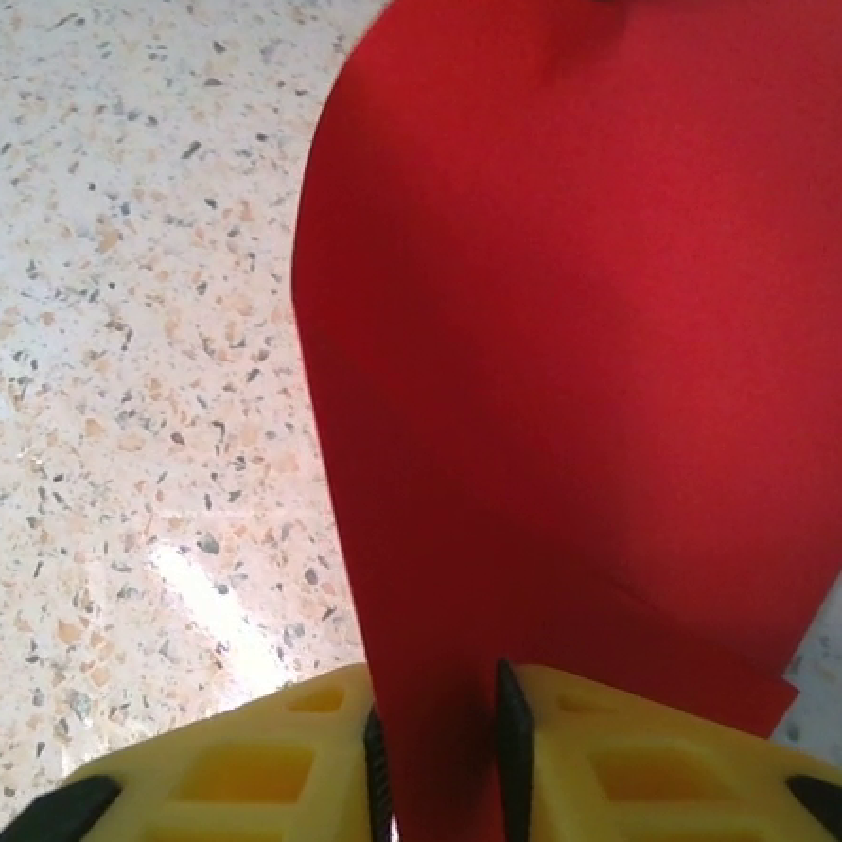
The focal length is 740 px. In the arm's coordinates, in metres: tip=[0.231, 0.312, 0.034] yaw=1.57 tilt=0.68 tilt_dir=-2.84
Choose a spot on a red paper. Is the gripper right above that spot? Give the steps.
Red paper: pixel (653, 256)
Where the gripper would land: (447, 700)
Offset right in the image ~ 0.029 m
Offset up in the image ~ 0.065 m
Image right, in the arm's axes = (cos(yaw), sin(yaw)) = (cos(1.57), sin(1.57)) = (0.001, 1.000)
Image up, in the arm's axes = (-sin(yaw), cos(yaw)) = (-1.000, 0.001)
Move = offset right * image right + offset up * image up = 0.029 * (0.001, 1.000) + 0.065 * (-1.000, 0.001) = (-0.065, 0.029) m
Goal = tip + move = (0.231, 0.312) + (-0.065, 0.029) = (0.166, 0.341) m
Distance to move = sqrt((-0.065)**2 + 0.029**2) = 0.071 m
Lined up (within 0.02 m)? 0.071 >= 0.02, so no
